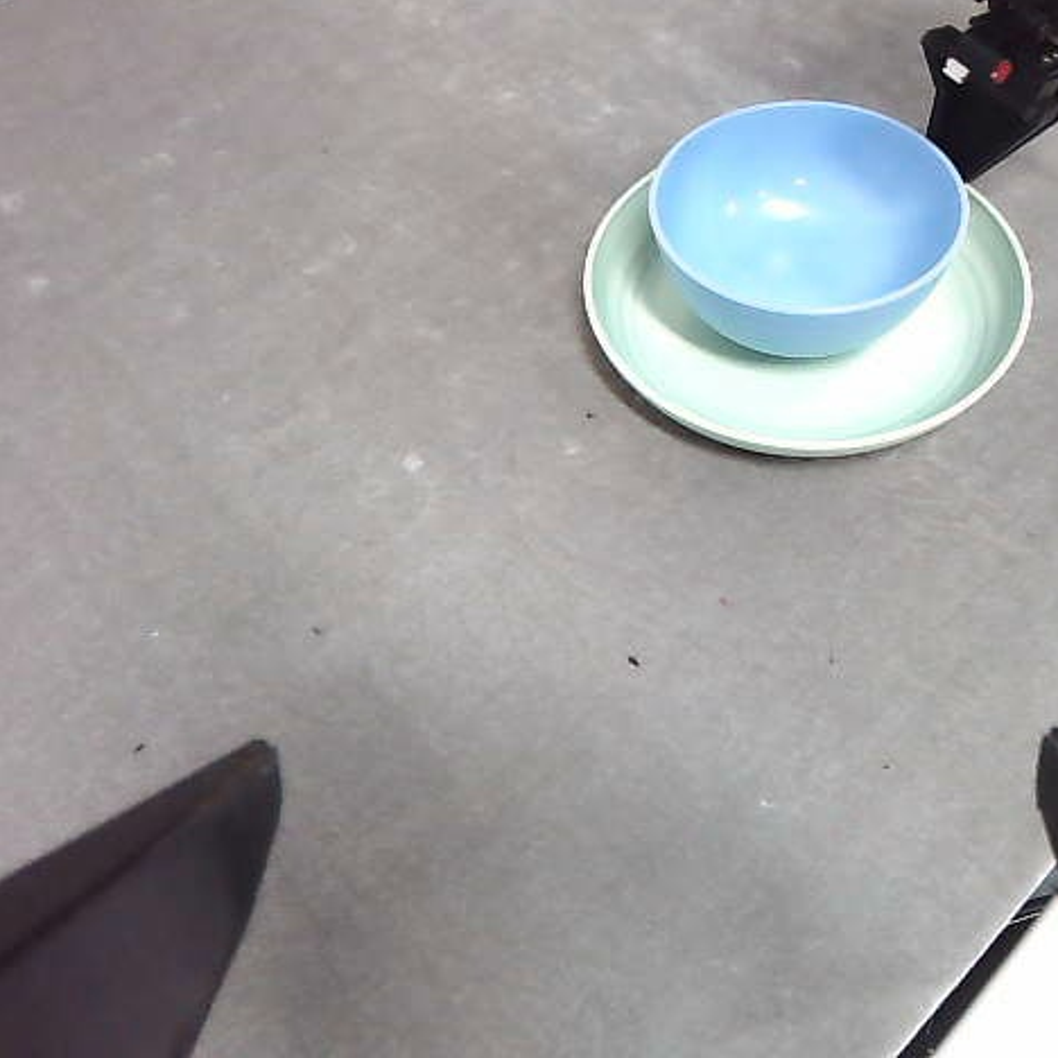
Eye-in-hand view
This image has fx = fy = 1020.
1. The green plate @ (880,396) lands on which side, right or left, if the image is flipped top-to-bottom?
Right
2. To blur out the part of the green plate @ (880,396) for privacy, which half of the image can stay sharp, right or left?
Left
